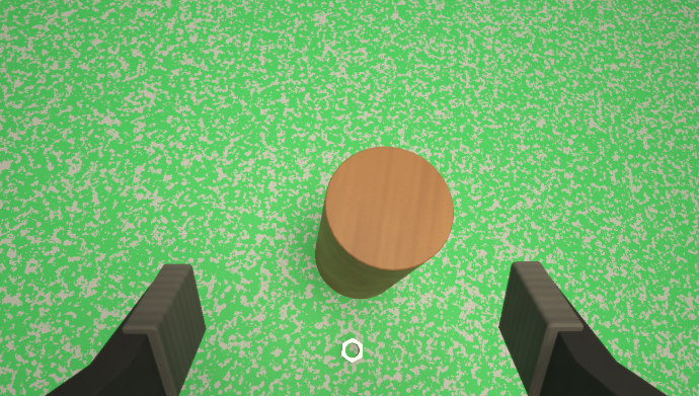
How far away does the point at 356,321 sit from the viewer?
21.0 cm

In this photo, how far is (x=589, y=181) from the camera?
0.25 meters

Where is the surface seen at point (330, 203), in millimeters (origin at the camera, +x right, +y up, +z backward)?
(-6, -2, -147)

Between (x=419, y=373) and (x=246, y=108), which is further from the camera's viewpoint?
(x=246, y=108)

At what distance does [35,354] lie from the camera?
18.8 cm

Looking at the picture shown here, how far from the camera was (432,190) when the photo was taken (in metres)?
0.15

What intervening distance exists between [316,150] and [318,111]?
0.95 inches

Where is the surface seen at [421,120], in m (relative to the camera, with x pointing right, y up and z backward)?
(0.042, 0.045, -0.254)

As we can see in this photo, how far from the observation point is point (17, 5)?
248 millimetres

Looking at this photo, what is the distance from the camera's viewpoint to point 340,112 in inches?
9.81

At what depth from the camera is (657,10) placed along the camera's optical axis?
0.31 m

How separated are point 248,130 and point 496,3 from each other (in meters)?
0.19

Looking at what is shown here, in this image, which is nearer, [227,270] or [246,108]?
[227,270]

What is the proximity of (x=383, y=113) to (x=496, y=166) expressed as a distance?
7.2 centimetres

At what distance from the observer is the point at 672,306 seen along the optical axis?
9.16 inches

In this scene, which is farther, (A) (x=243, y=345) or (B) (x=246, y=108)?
(B) (x=246, y=108)

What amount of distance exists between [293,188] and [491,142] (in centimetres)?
11.9
